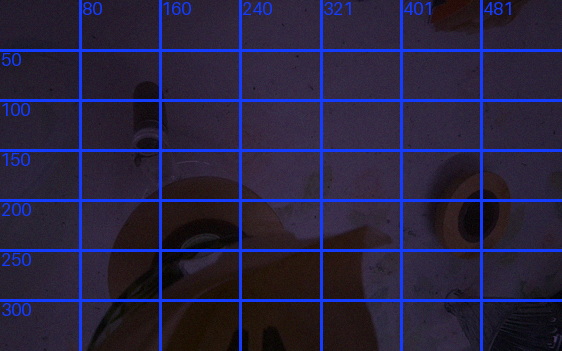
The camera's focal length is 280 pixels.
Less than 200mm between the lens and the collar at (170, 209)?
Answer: Yes.
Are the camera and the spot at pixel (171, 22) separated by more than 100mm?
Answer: Yes.
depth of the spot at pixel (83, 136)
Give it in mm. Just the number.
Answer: 224
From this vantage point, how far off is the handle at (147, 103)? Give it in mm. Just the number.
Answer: 177
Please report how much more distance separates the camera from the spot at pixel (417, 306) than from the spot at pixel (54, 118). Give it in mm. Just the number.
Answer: 161
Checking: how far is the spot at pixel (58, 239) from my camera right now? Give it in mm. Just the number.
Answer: 228
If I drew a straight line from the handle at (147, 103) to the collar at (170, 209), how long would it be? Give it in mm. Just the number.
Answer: 76
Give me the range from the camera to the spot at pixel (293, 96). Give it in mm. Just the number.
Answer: 281
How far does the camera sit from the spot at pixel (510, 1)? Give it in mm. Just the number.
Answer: 292
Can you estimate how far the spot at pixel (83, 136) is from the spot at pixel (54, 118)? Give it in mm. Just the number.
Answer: 24
